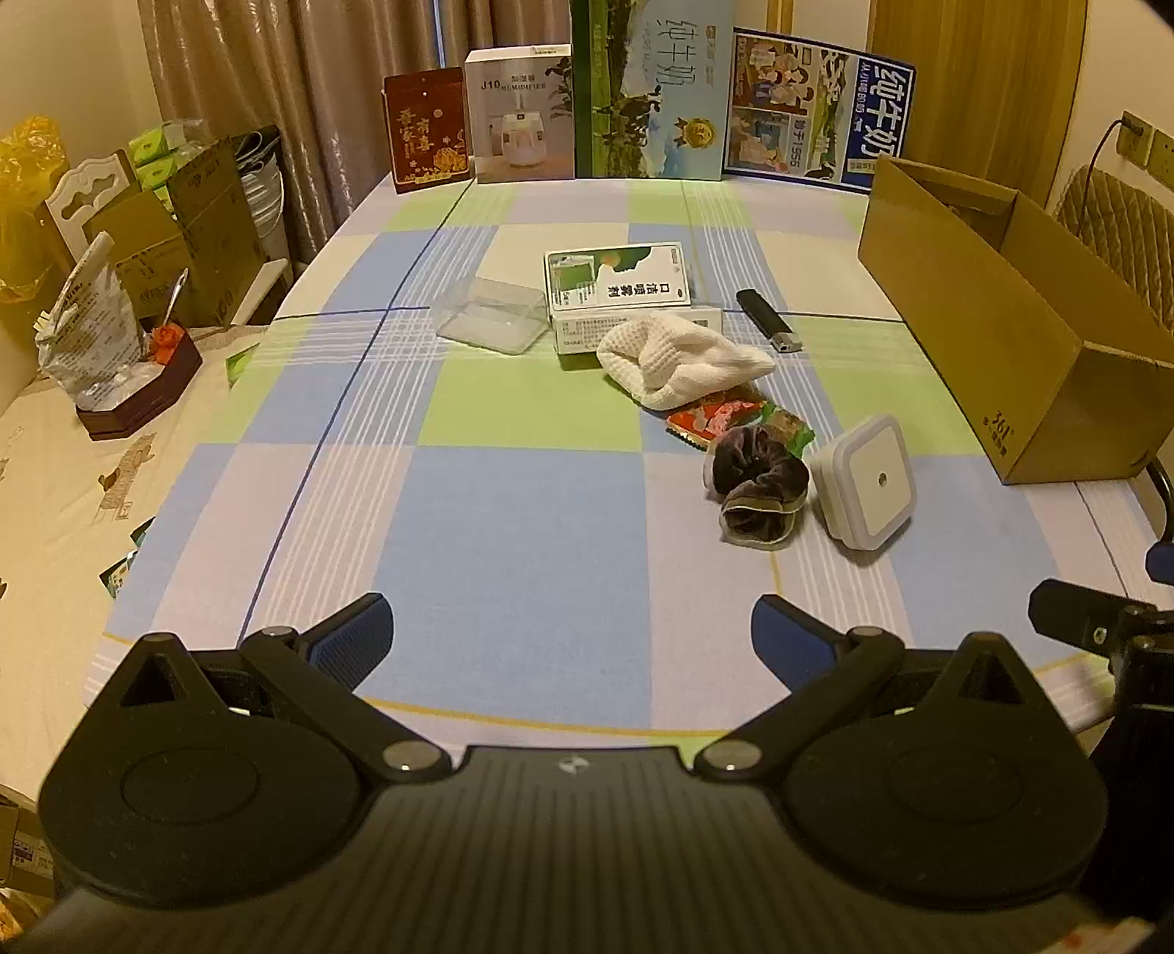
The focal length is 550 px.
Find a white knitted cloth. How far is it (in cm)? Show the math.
Pixel: (682, 359)
Edge pixels: (669, 311), (699, 399)
Size in pixels = √((699 - 669)² + (399 - 311)²) = 93 px
Real size ≈ 6.0 cm
Depth = focal length × real size / size in pixels = 550 × 6.0 / 93 = 35.5 cm
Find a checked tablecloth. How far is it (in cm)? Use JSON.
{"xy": [513, 514], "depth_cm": 31.8}
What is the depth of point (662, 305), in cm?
42.6
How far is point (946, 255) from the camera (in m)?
0.36
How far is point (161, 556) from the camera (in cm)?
29.3
